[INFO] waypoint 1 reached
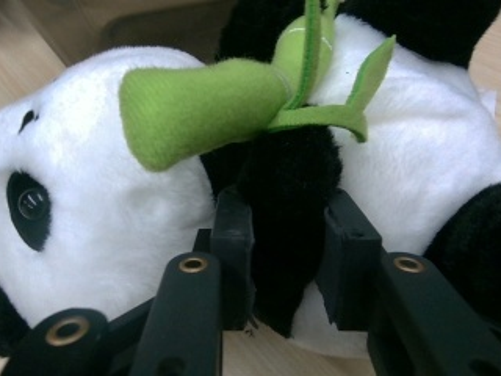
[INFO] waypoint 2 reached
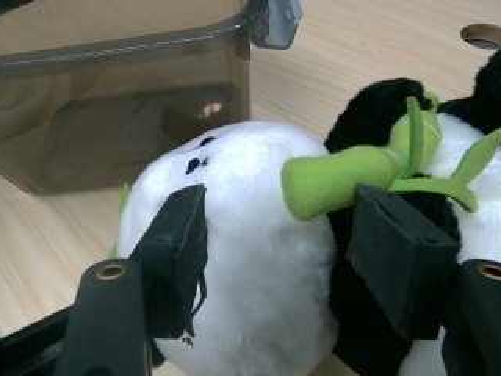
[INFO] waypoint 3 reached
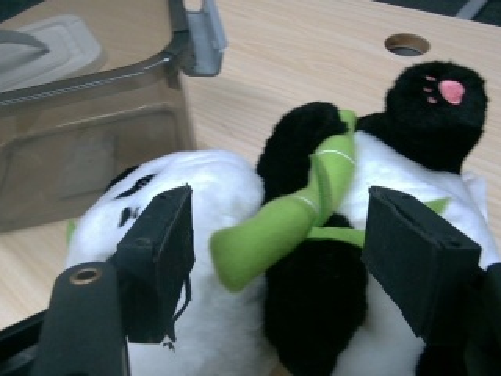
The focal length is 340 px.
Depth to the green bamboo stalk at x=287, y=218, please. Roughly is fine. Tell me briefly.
Maybe 13 centimeters.
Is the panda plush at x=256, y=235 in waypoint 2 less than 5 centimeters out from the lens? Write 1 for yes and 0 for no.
0
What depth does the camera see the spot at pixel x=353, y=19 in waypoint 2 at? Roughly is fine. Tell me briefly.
Roughly 40 centimeters from the viewpoint.
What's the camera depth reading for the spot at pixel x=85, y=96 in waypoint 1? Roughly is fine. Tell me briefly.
10 centimeters.
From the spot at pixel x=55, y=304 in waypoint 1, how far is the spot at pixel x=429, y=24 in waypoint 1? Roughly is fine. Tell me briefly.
roughly 15 centimeters
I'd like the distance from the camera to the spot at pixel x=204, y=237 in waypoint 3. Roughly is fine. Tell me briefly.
Looks like 14 centimeters.
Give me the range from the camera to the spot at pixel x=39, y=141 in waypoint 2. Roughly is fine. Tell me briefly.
Depth: 22 centimeters.
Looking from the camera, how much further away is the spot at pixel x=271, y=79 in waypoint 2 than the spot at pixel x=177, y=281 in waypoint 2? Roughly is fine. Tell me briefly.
27 centimeters behind.
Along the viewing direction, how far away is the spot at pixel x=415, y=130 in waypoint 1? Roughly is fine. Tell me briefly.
Approximately 9 centimeters.
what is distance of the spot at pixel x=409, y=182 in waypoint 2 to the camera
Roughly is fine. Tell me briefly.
Looks like 10 centimeters.
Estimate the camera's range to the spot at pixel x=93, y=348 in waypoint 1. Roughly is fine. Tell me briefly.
5 centimeters from the camera.
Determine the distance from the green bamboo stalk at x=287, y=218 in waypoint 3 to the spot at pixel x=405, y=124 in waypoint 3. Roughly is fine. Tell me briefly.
Just about 8 centimeters.
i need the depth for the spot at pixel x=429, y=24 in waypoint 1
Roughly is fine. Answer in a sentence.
Its depth is about 12 centimeters.
